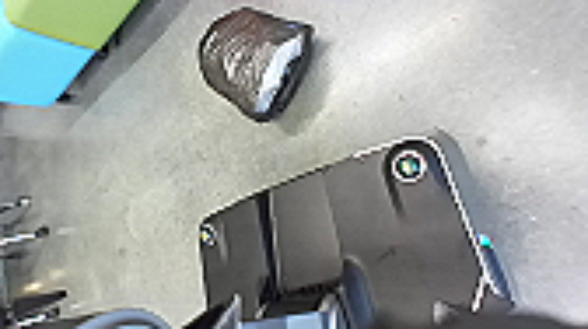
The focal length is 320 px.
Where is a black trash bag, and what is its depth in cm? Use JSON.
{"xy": [257, 43], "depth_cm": 87.2}
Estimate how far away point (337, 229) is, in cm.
62.0
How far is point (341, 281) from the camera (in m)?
0.564
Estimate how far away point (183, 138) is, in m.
1.312
